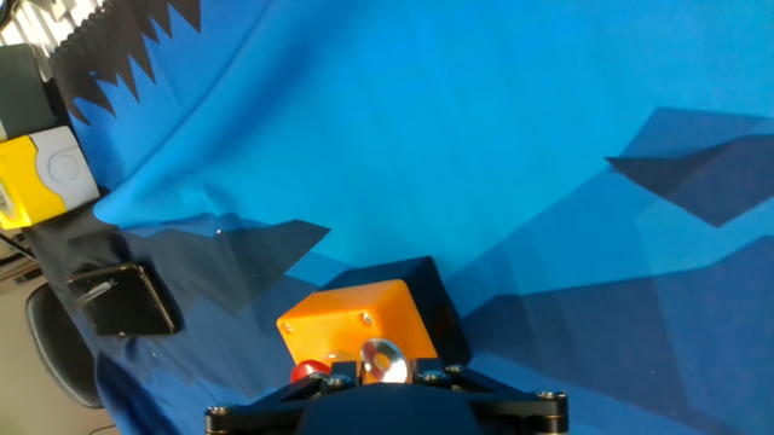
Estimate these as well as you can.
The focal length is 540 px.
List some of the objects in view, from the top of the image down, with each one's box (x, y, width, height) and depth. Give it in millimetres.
1. dark gray box: [0, 45, 56, 96]; 479 mm
2. yellow and white box: [0, 127, 99, 103]; 473 mm
3. orange and black box: [319, 256, 153, 110]; 322 mm
4. black smartphone: [68, 263, 111, 74]; 547 mm
5. black chair: [27, 284, 76, 124]; 1341 mm

